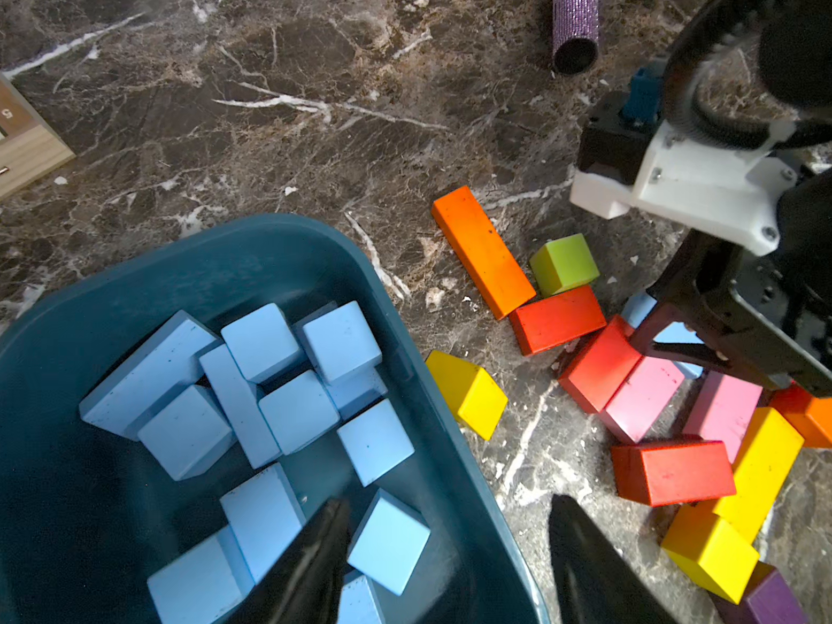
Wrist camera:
Is the target, the dark teal tray @ (48, 329), left or right of where the fingers are? Answer in JSON. -> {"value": "left"}
how far is the dark teal tray @ (48, 329) off the gripper line vertically in the hand cam
Use cm. Answer in JSON. Positive means up. -> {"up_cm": 1.2}
What's the camera's distance to the dark teal tray @ (48, 329) in cm? Answer in JSON. -> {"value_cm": 15.1}
